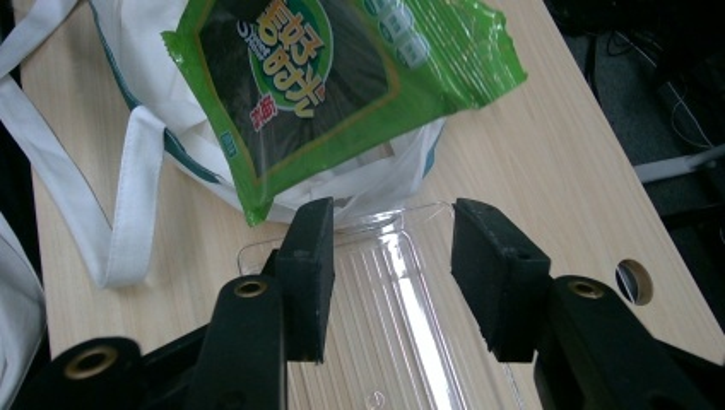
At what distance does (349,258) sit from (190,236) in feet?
0.431

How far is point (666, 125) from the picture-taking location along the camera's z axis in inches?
56.06

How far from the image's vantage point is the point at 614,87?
1424 mm

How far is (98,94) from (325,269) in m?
0.338

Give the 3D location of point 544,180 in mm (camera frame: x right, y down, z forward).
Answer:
(202, -27, 409)

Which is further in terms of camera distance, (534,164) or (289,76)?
(534,164)

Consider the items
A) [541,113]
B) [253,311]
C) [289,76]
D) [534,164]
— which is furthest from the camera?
[541,113]

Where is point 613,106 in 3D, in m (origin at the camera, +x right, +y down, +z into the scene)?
(0.943, -0.368, 1.385)

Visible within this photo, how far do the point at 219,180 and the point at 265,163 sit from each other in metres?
0.095

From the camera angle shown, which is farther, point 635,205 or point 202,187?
point 635,205

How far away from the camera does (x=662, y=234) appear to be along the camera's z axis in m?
0.430

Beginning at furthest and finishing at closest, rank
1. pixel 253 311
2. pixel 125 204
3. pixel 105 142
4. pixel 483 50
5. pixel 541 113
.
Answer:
pixel 541 113, pixel 105 142, pixel 125 204, pixel 483 50, pixel 253 311

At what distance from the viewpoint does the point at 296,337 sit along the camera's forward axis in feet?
0.248

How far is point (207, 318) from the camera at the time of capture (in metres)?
0.281

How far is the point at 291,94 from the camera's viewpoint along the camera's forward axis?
0.153 metres

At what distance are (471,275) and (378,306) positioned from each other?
9.35 inches

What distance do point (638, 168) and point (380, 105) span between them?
148.6 cm

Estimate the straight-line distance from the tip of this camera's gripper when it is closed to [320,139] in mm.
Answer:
55

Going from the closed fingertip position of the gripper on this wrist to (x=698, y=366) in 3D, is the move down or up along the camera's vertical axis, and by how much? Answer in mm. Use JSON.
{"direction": "down", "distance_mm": 20}

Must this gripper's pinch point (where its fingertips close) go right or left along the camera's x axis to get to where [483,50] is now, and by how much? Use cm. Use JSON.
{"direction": "right", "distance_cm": 2.8}

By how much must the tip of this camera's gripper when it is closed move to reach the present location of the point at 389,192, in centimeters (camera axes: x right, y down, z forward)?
(1.0, -1.5, 14.2)

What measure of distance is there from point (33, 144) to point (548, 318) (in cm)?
37.2

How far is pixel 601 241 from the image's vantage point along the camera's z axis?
1.318 feet

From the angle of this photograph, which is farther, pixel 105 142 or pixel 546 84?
pixel 546 84

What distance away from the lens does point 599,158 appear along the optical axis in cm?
44.3

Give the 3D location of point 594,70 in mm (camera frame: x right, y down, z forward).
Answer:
(896, -516, 1423)

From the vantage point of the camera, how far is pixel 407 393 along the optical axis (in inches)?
11.79
